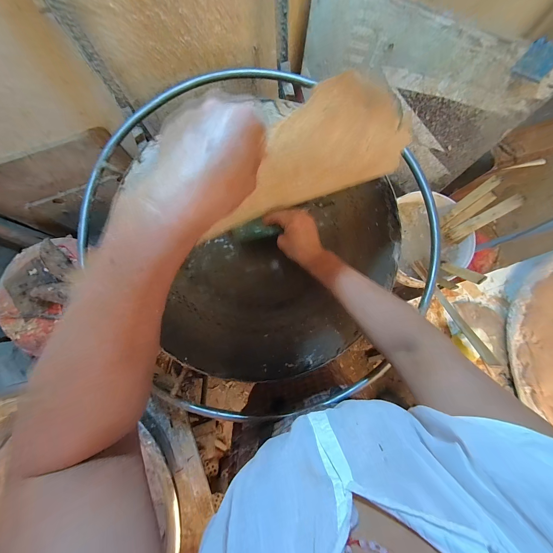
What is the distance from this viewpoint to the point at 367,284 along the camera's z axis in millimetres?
381

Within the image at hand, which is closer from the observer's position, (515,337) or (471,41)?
(471,41)

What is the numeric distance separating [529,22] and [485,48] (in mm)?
759

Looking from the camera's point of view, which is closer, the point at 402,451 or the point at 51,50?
the point at 402,451

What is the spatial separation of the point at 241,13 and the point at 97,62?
1.183 ft

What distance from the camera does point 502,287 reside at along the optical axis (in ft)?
2.277

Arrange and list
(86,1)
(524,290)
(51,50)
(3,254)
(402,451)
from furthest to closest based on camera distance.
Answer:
(3,254) → (524,290) → (51,50) → (86,1) → (402,451)

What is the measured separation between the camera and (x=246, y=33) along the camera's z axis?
62.8cm

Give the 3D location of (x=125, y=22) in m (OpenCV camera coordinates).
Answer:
(-0.330, -0.557, 0.521)

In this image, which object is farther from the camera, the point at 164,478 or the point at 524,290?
the point at 524,290

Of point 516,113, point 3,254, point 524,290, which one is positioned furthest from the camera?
point 3,254

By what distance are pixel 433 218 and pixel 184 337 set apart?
625mm

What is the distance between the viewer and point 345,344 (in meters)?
0.493

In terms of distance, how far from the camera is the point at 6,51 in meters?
0.493

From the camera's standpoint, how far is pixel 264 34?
0.644m

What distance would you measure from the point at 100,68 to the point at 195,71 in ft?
0.787

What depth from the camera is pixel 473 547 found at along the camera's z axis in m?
0.159

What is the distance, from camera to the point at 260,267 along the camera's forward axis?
0.514 metres

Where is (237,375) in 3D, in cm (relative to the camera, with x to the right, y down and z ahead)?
(-8.3, 20.8, 50.1)

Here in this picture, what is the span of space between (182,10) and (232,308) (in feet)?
2.221

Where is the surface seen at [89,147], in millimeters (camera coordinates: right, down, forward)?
(-566, -391, 718)

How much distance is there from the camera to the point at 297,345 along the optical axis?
0.498 meters

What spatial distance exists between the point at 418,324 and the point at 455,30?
66.7cm
